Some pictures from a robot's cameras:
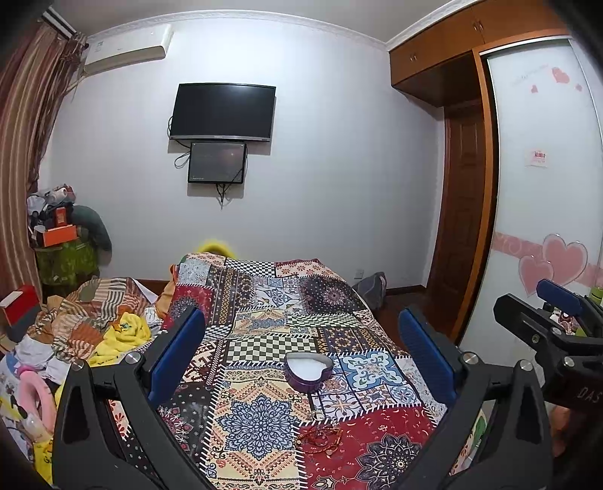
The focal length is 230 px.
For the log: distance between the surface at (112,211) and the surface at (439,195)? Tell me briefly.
They're about 2.94 metres apart.
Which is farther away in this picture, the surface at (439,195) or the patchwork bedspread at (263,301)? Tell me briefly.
The surface at (439,195), it's more distant.
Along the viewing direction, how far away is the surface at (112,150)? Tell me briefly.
1.21 metres, roughly.
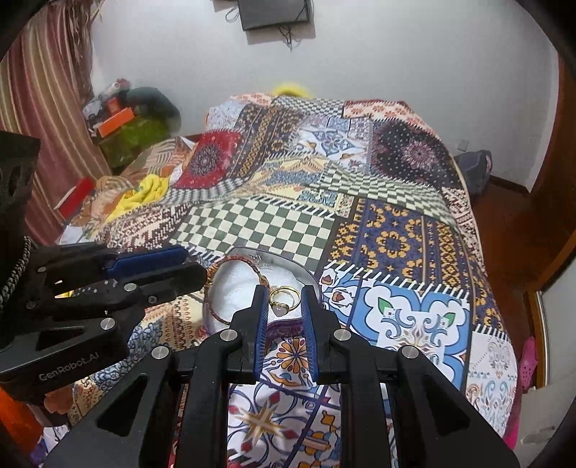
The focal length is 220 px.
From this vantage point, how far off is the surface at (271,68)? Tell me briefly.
It's about 1.08 metres away.
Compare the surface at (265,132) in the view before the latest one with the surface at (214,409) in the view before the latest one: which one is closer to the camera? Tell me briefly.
The surface at (214,409) in the view before the latest one is in front.
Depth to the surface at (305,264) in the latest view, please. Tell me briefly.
0.23 metres from the camera.
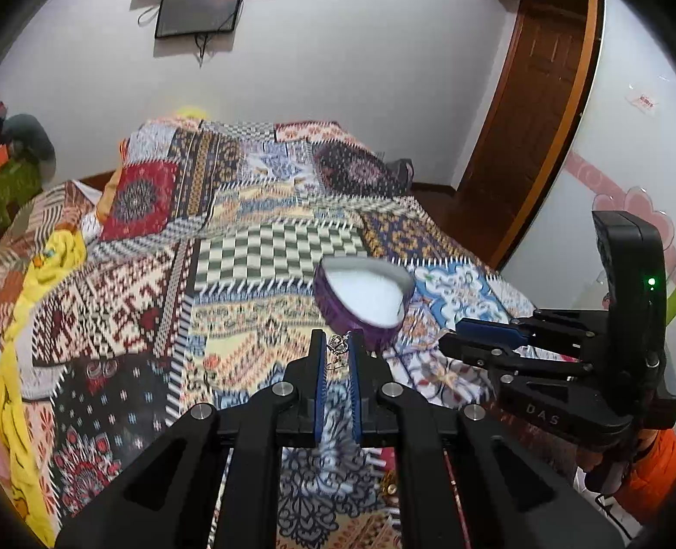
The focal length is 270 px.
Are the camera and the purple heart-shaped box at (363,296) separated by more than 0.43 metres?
no
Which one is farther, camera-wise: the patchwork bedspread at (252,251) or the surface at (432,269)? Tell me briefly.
The farther one is the surface at (432,269).
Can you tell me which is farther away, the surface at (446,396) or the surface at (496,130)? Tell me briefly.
The surface at (496,130) lies farther out.
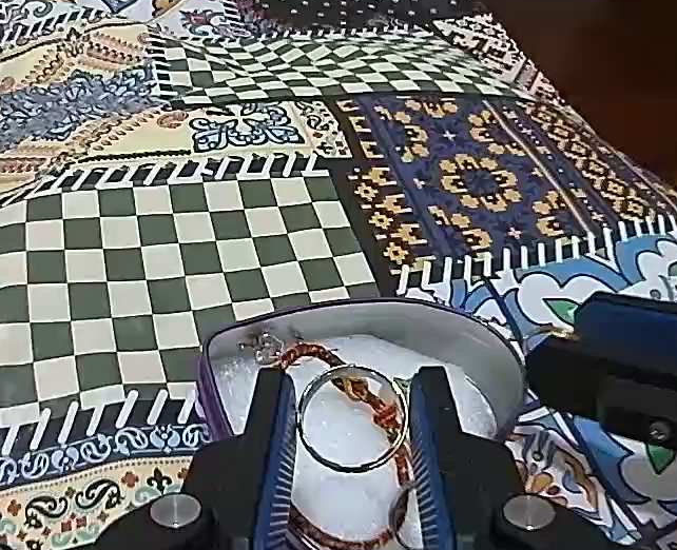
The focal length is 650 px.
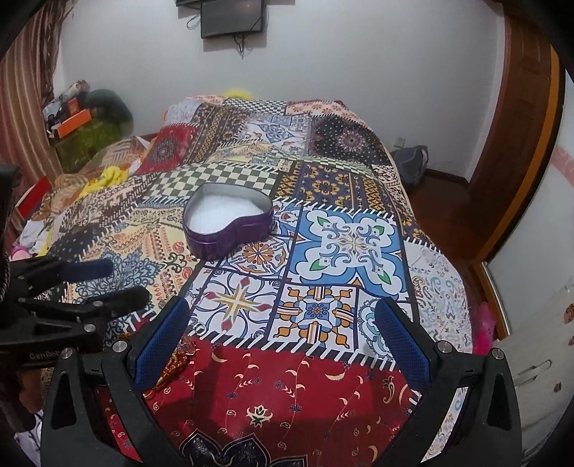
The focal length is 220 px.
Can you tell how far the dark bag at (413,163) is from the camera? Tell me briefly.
1.23 metres or so.
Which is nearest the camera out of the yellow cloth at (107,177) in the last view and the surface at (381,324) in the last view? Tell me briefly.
Looks like the surface at (381,324) in the last view.
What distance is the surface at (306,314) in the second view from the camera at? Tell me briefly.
0.10 metres, roughly.
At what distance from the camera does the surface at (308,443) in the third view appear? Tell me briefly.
Roughly 0.07 metres.
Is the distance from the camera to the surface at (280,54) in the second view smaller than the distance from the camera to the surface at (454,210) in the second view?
no
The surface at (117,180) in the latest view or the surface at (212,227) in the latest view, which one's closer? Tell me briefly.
That's the surface at (212,227) in the latest view.
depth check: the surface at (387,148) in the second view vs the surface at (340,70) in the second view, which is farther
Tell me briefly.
Farther: the surface at (340,70) in the second view
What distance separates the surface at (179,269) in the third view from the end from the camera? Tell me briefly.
That's 0.25 metres.
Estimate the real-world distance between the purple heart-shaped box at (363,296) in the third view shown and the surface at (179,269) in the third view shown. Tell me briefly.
About 0.19 metres, straight-line.
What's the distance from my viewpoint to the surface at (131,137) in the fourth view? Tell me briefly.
It's roughly 0.28 metres from the lens.
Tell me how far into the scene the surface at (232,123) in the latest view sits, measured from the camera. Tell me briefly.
Maybe 0.61 metres.
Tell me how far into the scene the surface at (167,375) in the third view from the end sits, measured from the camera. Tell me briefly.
0.16 metres or so.
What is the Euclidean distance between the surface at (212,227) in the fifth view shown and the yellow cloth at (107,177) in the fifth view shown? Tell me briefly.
Just about 0.59 metres.
